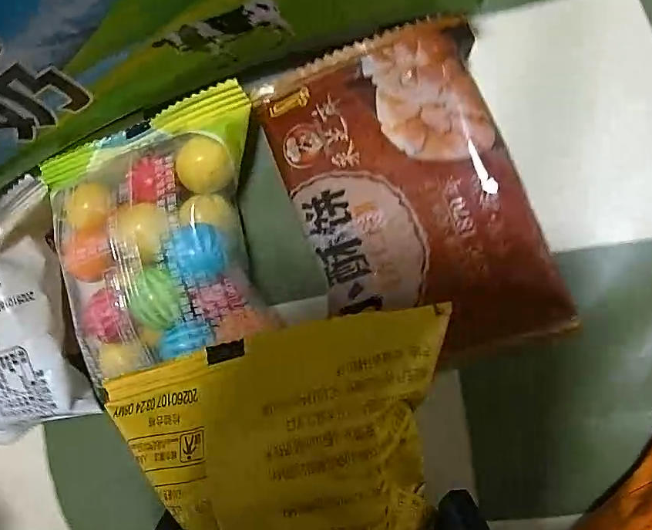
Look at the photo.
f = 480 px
In this image, is the surface at (180,222) over 60 millimeters away from the camera? True or false? Answer: true
What's the distance to the surface at (159,453) from the camera position? Reply in plain English. Answer: It's about 83 millimeters away.
Estimate depth: the surface at (247,253). Reply in plain English. Answer: It's about 125 millimeters away.
How far is the surface at (128,153) from me, looking through this camera? Reply in plain English. Answer: Maybe 131 millimeters.
Which is the closer of the two, the surface at (326,201) or the surface at (95,143)? Reply in plain English. Answer: I'd say the surface at (326,201).
Quick one: depth of the surface at (18,75)? Reply in plain English. Answer: Depth: 106 millimeters.
